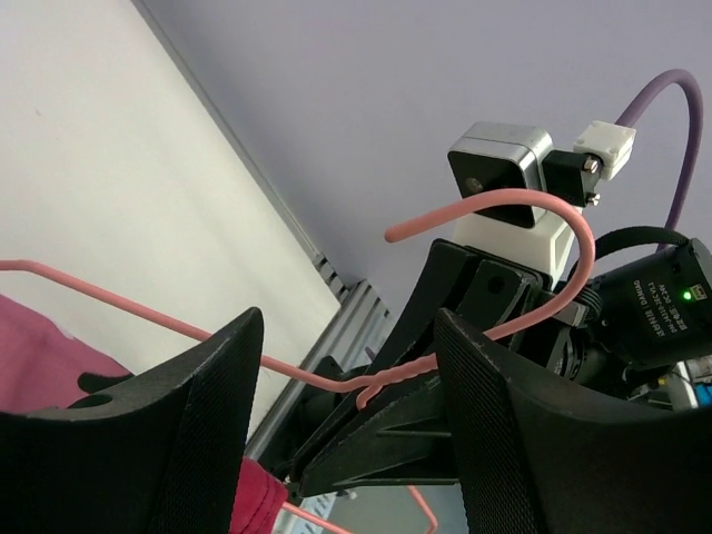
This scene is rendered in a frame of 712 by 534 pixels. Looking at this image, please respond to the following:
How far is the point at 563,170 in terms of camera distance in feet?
0.597

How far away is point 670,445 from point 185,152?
0.602 metres

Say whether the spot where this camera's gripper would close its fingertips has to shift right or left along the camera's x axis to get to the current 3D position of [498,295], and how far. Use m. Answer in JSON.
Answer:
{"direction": "right", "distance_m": 0.063}

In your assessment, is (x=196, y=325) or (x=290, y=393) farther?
(x=290, y=393)

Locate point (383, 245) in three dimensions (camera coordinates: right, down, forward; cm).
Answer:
(4.5, -4.2, 75.9)

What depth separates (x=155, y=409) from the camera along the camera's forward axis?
0.235ft

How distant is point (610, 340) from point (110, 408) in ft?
0.781

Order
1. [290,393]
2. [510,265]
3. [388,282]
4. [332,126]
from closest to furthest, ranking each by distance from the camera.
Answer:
[510,265]
[290,393]
[332,126]
[388,282]

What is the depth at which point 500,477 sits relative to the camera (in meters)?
0.089

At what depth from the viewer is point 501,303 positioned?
0.598 feet

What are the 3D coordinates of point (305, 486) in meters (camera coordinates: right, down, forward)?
(-0.020, 0.082, 0.164)

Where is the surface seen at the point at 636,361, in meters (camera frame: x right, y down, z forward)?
(0.148, 0.049, 0.229)

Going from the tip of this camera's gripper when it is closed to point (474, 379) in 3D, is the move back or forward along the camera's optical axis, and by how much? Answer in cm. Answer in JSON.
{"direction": "back", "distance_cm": 4.3}

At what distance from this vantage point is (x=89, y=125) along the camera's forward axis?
466mm

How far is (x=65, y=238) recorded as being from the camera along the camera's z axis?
0.398 metres

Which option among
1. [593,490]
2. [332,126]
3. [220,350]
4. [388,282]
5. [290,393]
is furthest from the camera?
[388,282]

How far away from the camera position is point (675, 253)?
21.4 centimetres

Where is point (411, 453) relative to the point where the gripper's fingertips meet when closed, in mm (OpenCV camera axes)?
(27, 64, 44)

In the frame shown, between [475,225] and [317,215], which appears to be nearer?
[475,225]

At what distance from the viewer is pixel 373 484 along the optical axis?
0.605ft

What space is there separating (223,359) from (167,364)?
1.3 cm

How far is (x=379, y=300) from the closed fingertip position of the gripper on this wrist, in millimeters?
661

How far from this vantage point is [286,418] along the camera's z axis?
513 mm

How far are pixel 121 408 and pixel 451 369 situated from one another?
9.2 centimetres

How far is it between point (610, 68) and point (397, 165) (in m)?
0.305

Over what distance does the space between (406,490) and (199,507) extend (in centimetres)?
63.3

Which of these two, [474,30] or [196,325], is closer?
[196,325]
